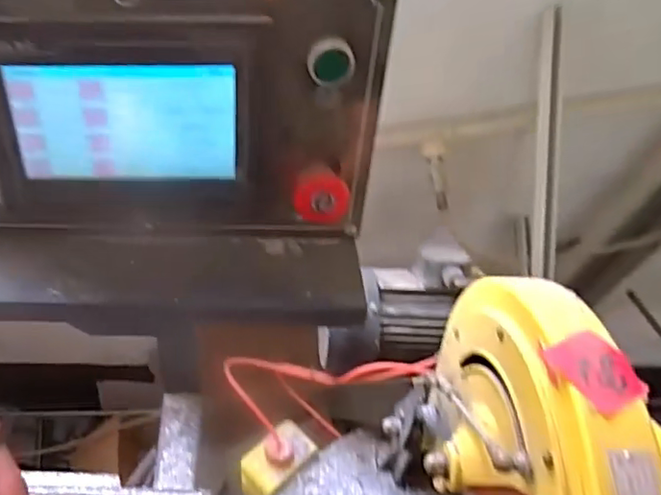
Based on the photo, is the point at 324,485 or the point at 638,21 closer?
the point at 324,485

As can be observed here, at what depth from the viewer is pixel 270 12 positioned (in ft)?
1.159

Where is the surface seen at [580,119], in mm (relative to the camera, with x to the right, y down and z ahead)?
(412, -221, 1060)

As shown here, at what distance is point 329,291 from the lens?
0.443 m

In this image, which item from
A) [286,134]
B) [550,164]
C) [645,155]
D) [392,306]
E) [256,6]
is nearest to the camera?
[256,6]

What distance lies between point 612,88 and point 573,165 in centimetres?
14.3

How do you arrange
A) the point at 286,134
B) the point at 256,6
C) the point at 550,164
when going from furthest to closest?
the point at 550,164, the point at 286,134, the point at 256,6

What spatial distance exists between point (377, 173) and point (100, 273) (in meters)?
0.751

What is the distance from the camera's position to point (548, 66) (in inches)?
33.15

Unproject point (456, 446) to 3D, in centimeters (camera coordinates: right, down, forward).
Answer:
(10.6, 17.5, 55.6)

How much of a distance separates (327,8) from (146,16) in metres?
0.114

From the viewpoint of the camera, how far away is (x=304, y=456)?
2.750 ft

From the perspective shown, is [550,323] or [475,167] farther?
[475,167]

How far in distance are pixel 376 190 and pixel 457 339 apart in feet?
1.715

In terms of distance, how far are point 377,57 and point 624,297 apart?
3.071ft

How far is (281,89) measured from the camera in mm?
387

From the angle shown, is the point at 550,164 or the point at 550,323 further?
the point at 550,164

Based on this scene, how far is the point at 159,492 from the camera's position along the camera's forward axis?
2.625 ft

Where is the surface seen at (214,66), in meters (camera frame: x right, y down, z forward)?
(-0.077, -0.120, 0.370)

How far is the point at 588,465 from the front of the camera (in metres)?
0.418

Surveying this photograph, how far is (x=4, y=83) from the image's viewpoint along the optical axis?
1.147 feet

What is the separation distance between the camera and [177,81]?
37.3cm

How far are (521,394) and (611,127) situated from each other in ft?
2.308
